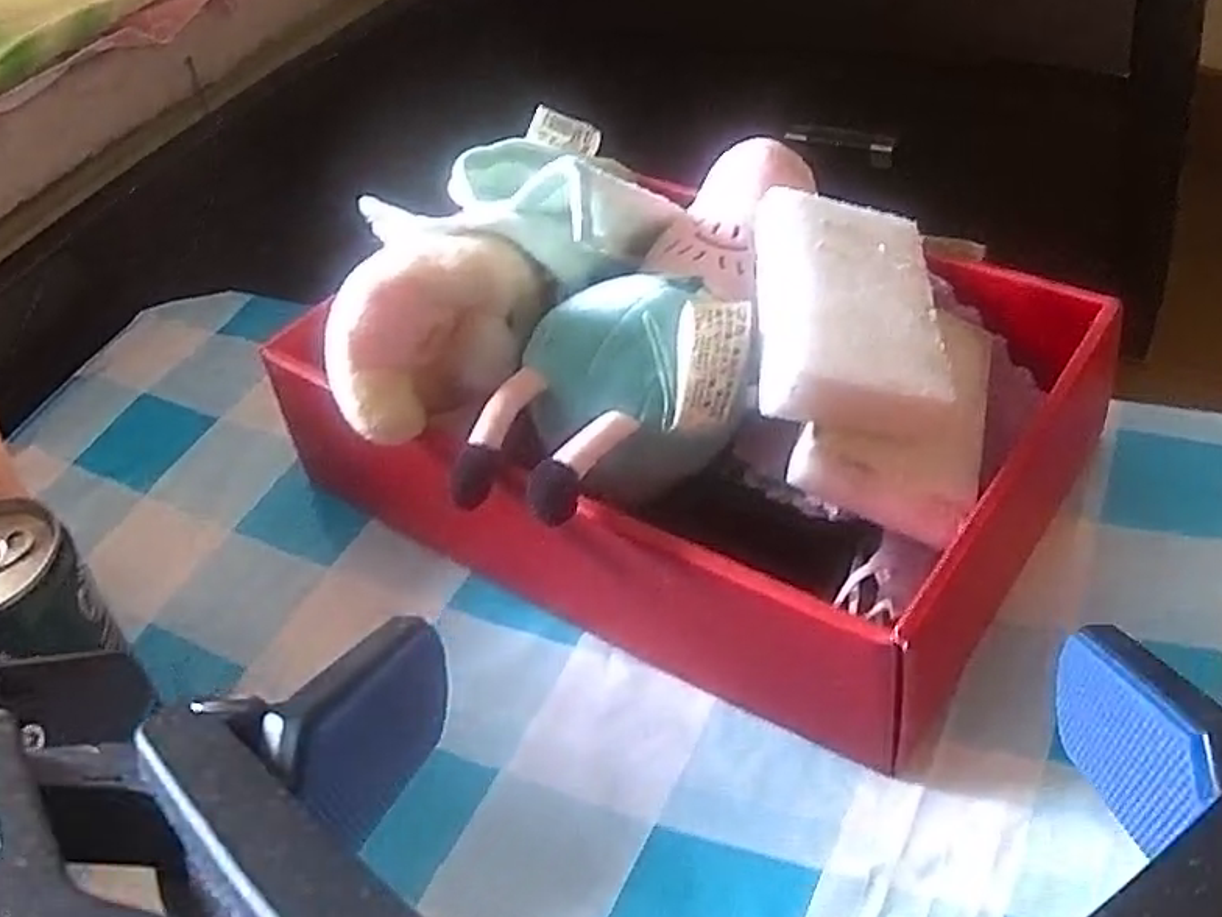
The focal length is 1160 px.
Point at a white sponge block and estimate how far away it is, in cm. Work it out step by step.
Location: (848, 325)
Opposite edges: (758, 311), (935, 311)
Size in the image = 935 - 758 = 177 px
Real size ≈ 5.9 cm
Distance = focal length · real size / size in the image = 1160 · 5.9 / 177 = 38.7 cm
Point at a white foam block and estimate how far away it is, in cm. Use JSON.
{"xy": [917, 487], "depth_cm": 35.8}
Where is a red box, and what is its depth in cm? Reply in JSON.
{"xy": [858, 685], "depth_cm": 32.0}
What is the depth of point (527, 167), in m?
0.448
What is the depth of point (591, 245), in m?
0.409
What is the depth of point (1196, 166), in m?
1.170
